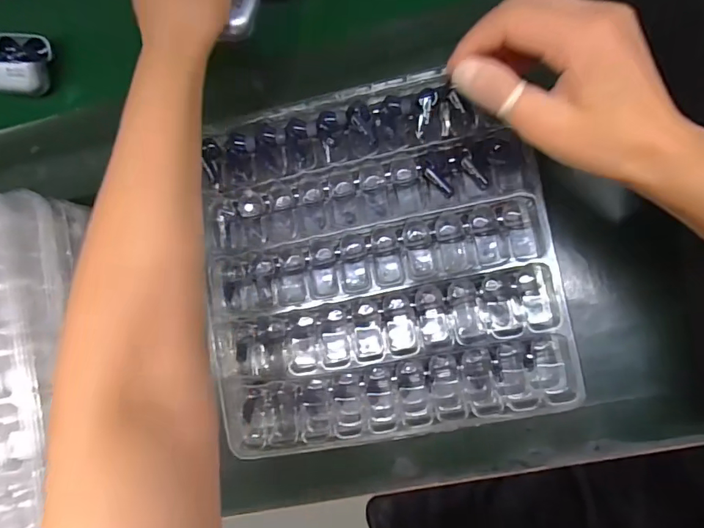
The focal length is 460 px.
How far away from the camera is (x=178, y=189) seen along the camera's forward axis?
0.274 meters

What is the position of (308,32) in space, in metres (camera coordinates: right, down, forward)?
(-0.040, -0.215, 0.424)

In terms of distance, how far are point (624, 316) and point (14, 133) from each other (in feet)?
1.837

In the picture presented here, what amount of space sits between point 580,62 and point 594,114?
0.026m

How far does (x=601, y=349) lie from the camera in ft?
1.145

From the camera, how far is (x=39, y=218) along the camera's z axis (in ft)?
1.171

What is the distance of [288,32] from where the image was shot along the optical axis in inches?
16.53

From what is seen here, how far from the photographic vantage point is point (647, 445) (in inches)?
13.11

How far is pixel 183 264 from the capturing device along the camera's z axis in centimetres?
27.0

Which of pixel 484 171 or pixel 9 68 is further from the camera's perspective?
pixel 9 68

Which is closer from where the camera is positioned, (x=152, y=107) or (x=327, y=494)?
(x=152, y=107)

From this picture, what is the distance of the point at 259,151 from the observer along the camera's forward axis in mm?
350

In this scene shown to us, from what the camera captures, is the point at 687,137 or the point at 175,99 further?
the point at 175,99

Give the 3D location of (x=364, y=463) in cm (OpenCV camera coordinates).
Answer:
(1.1, 17.1, 39.0)

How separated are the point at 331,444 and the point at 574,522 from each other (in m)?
0.238

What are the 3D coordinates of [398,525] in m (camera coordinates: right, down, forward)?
(0.046, 0.259, 0.449)

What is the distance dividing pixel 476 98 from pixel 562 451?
267 millimetres

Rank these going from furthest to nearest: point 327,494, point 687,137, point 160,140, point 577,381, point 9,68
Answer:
point 9,68
point 327,494
point 577,381
point 160,140
point 687,137

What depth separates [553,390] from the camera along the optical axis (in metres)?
0.317

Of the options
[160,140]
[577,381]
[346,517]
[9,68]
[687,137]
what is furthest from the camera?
[346,517]

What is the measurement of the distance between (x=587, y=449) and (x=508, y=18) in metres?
0.305

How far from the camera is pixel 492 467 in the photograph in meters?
0.354

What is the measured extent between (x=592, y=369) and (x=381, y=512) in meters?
0.268
